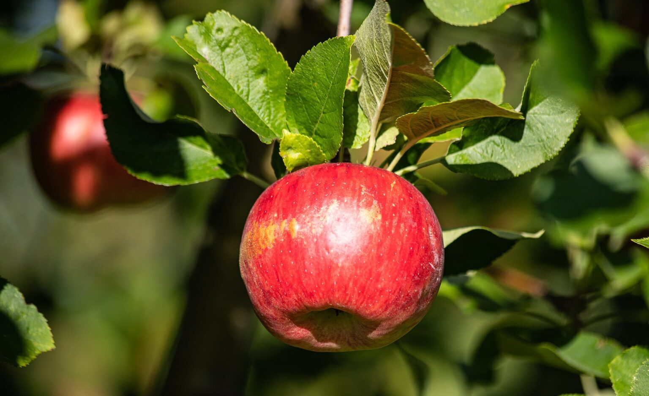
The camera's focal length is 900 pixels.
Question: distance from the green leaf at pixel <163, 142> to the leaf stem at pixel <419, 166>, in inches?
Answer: 4.0 in

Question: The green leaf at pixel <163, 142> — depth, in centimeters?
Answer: 35.0 cm

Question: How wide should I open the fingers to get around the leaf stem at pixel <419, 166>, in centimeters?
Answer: 0.2 cm

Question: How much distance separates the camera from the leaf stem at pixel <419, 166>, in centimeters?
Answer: 32.7 cm

